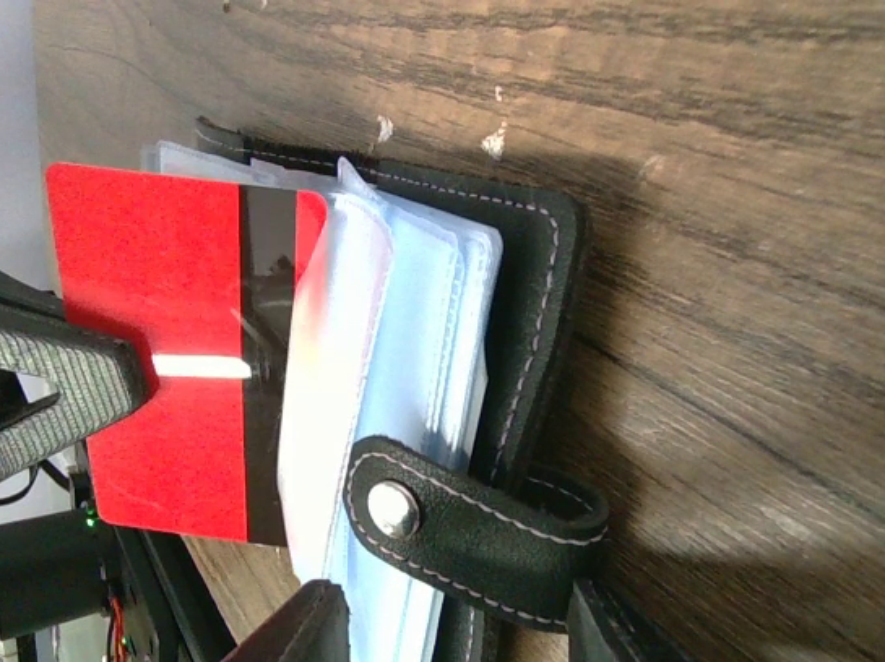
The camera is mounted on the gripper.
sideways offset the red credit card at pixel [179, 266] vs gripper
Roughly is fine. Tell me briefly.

Looks like 56 mm left.

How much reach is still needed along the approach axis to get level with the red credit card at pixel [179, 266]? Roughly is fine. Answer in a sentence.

That'd be 53 mm.

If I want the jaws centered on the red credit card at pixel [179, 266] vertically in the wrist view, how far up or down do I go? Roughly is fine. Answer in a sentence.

Nudge it 40 mm up.

